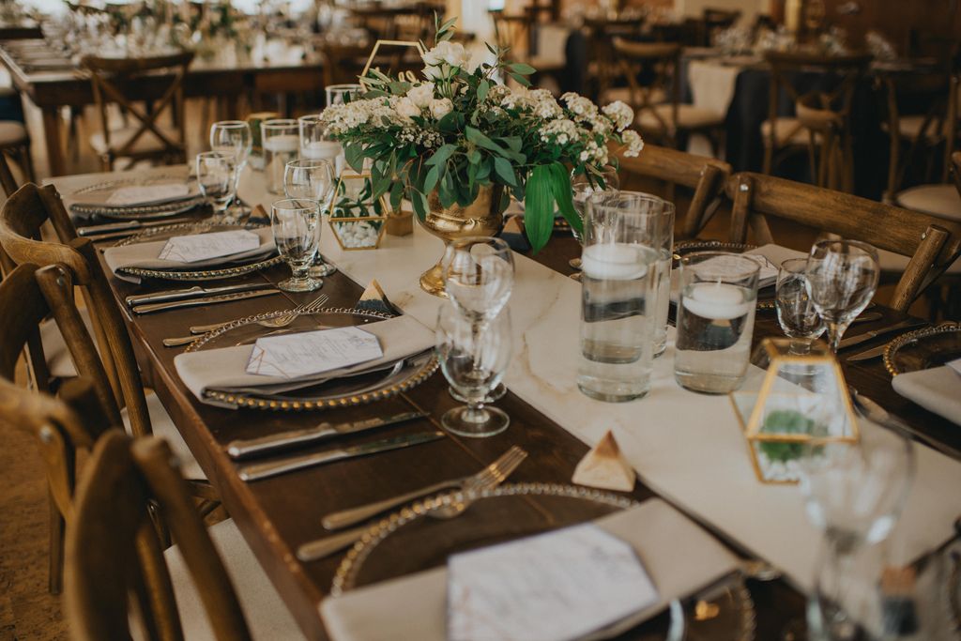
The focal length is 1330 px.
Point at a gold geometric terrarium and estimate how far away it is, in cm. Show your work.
Pixel: (792, 409)
Endpoints: (772, 482), (815, 343)
Size in the image = √((815 − 772)² + (482 − 343)²) = 145 px
Actual size ≈ 16.3 cm
Distance = focal length × actual size / size in the image = 1330 × 16.3 / 145 = 149.5 cm
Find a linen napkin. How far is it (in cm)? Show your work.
Pixel: (237, 358)
Endpoints: (182, 379), (434, 339)
Size in the image = √((434 − 182)² + (379 − 339)²) = 255 px
Actual size ≈ 31.3 cm
Distance = focal length × actual size / size in the image = 1330 × 31.3 / 255 = 163.3 cm
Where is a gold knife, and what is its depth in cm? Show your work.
Pixel: (331, 455)
Endpoints: (237, 473), (443, 433)
Size in the image = √((443 − 237)² + (473 − 433)²) = 210 px
Actual size ≈ 23.2 cm
Distance = focal length × actual size / size in the image = 1330 × 23.2 / 210 = 146.9 cm
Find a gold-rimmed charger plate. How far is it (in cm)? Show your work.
Pixel: (328, 389)
Endpoints: (187, 350), (433, 373)
Size in the image = √((433 − 187)² + (373 − 350)²) = 247 px
Actual size ≈ 30.5 cm
Distance = focal length × actual size / size in the image = 1330 × 30.5 / 247 = 164.2 cm
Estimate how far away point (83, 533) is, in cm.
124.8
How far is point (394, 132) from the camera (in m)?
1.84
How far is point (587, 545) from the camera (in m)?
1.27
